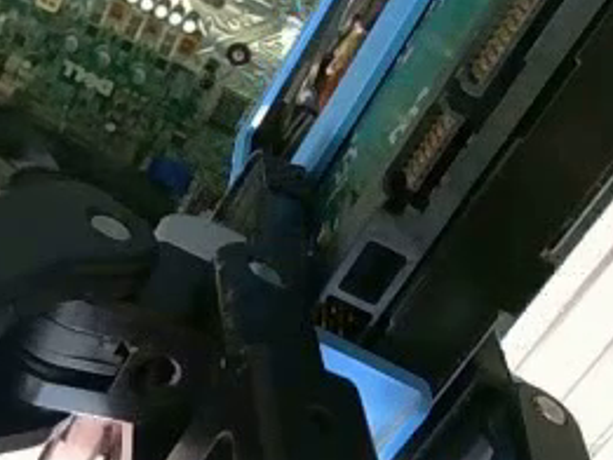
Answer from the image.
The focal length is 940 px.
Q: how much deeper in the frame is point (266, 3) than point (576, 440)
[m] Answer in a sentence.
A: From the camera, point (266, 3) is more distant than point (576, 440) by 0.328 metres.
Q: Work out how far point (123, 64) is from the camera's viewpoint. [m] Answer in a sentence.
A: The distance between the camera and point (123, 64) comes out to 0.464 metres.
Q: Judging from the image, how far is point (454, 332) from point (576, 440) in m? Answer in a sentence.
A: Point (576, 440) lies at a distance from point (454, 332) of about 0.022 metres.
